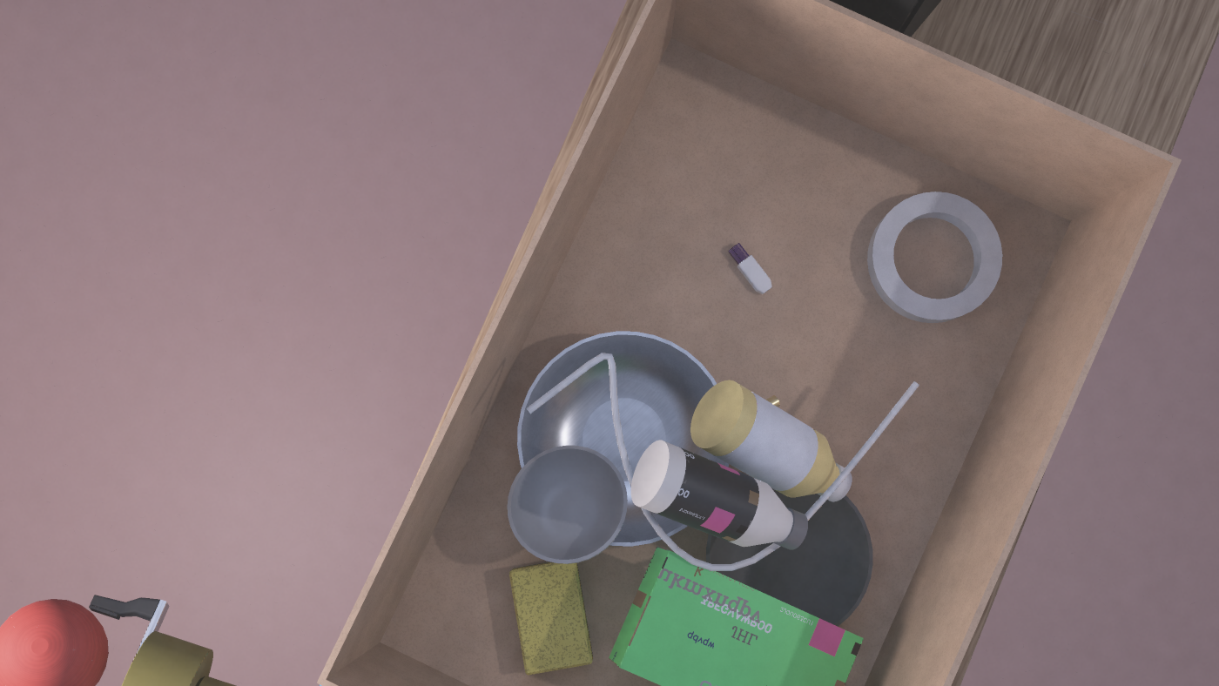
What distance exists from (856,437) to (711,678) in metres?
0.25

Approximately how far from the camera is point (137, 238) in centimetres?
202.3

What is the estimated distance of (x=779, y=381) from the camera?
117.0 centimetres

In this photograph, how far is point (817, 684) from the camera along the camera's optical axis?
3.490ft

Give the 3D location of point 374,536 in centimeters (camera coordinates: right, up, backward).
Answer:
(-34.7, -28.6, -197.6)

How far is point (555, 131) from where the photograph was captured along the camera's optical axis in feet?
6.68

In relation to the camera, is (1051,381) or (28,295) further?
(28,295)

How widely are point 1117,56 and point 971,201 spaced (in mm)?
191

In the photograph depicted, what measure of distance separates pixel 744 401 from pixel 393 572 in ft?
0.98

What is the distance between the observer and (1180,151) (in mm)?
2031

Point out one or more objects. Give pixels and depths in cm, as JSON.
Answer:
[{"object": "bottle", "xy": [713, 499], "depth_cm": 98.8}]

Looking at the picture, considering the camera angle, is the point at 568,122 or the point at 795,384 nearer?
the point at 795,384

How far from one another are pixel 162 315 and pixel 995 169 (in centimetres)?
132.9

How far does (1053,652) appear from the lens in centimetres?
195.5

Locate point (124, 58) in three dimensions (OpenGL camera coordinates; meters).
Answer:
(-0.743, 0.436, -2.052)

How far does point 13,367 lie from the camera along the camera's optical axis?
2.00 metres

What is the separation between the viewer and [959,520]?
1.09 m
